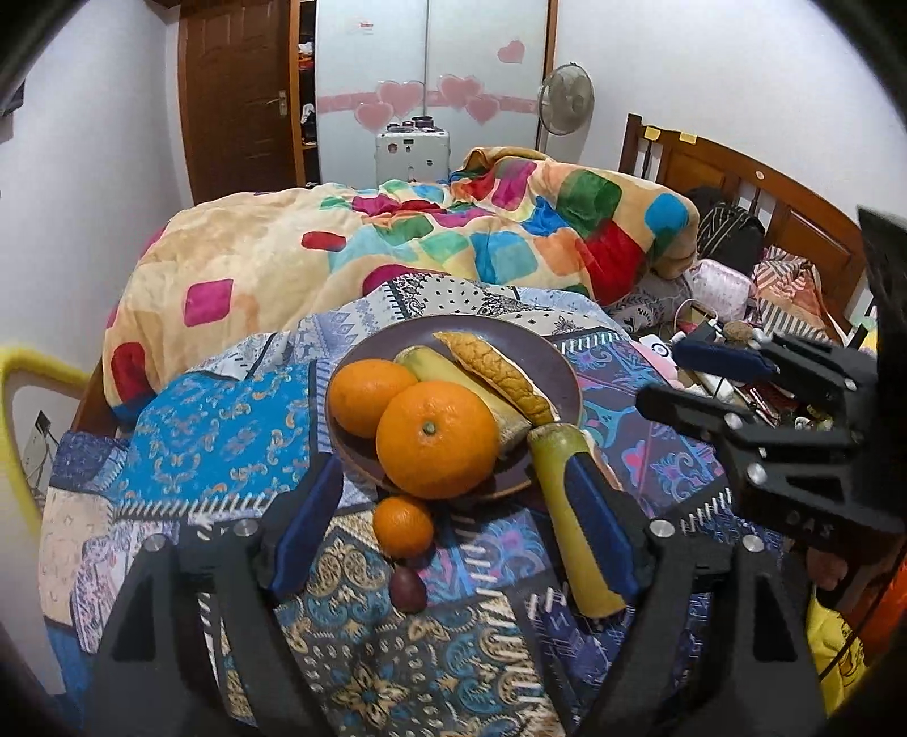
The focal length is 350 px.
> How wide do my fingers need to spread to hold the large round orange seen at [436, 441] in cm? Digits only.
6.4
> Now determine: the colourful quilt seen at [234, 267] or the purple plate seen at [537, 356], which is farther from the camera?
colourful quilt
